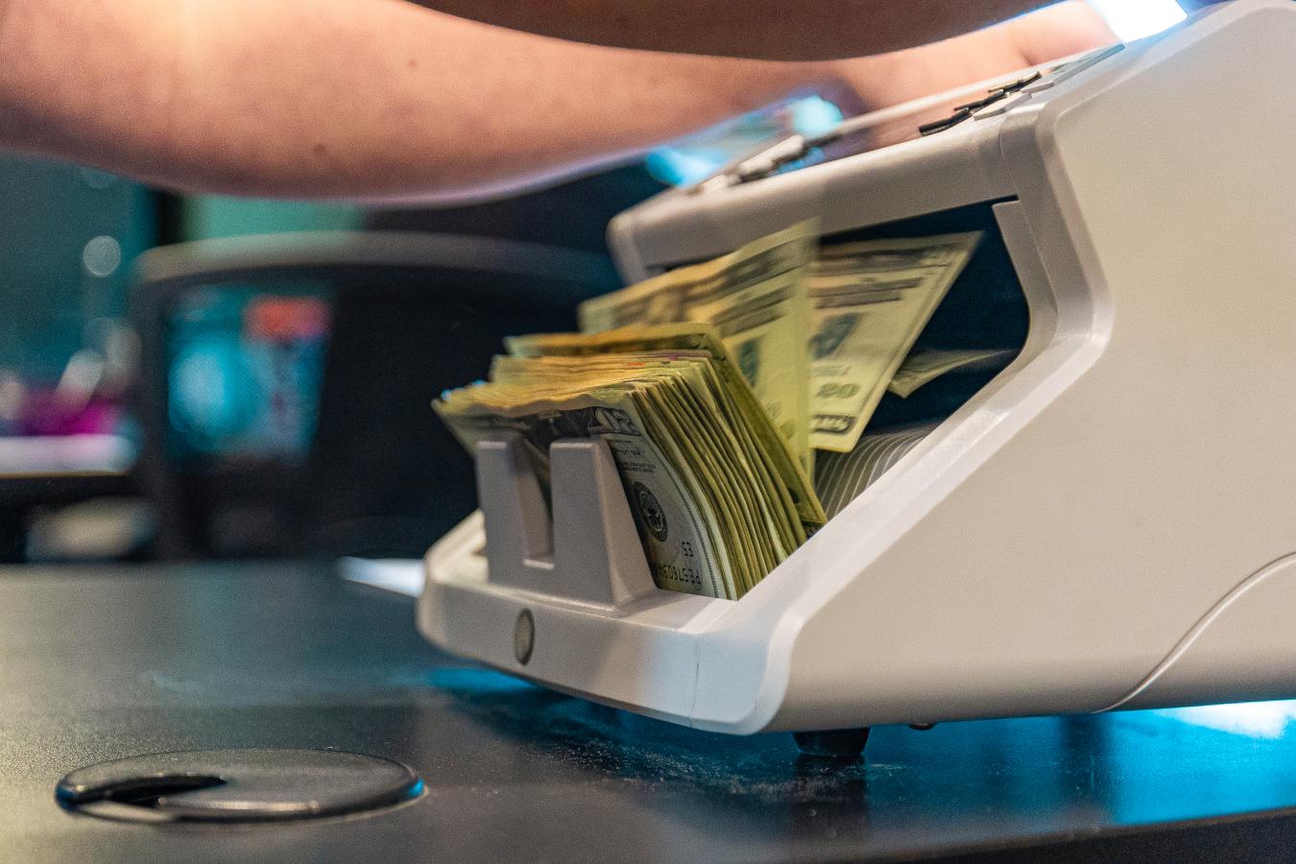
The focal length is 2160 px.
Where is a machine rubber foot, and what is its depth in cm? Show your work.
Pixel: (832, 742)
Edges: (797, 744), (867, 742)
Size in the image = sqrt((867 - 797)**2 + (744 - 742)**2) = 70 px
Physical size ~ 2.1 cm
Distance from the camera = focal length * physical size / size in the image = 2160 * 2.1 / 70 = 64.8 cm
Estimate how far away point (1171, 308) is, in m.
0.640
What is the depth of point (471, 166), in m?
0.890
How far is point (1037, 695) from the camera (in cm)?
62.0
